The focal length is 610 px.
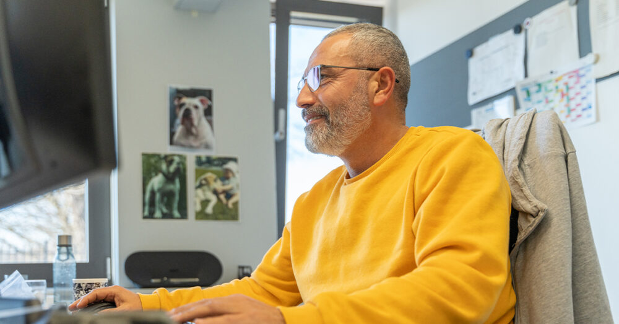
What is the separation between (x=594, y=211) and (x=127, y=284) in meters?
1.95

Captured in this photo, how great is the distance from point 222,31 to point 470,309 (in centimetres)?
237

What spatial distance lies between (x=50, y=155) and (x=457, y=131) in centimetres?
93

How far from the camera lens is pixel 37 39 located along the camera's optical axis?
1.79 ft

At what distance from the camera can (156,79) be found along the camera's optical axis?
9.57ft

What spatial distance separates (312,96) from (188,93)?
151 cm

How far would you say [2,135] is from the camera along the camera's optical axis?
0.55 metres

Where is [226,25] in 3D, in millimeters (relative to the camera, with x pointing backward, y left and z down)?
(-3090, 419, -688)

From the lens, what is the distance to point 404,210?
122 centimetres

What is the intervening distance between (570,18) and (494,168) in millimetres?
1563

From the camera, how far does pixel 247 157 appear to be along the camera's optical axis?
303cm

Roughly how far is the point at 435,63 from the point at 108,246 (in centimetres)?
192

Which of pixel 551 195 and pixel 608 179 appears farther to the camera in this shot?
pixel 608 179

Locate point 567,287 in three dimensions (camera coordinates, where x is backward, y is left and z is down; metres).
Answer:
(-1.13, -0.47, 0.23)

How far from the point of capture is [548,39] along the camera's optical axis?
2.54 metres

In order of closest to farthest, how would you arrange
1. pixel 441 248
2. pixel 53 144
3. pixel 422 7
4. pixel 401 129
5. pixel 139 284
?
pixel 53 144
pixel 441 248
pixel 401 129
pixel 139 284
pixel 422 7

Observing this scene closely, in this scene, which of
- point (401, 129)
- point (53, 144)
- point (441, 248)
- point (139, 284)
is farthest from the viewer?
point (139, 284)

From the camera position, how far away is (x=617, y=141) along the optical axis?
87.4 inches

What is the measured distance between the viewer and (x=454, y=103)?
3.13 metres

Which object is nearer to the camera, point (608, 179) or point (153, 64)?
point (608, 179)

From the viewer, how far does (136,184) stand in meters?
2.82

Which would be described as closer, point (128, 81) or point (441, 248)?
point (441, 248)

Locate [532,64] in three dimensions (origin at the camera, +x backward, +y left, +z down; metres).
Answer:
(-2.62, -0.95, -0.41)
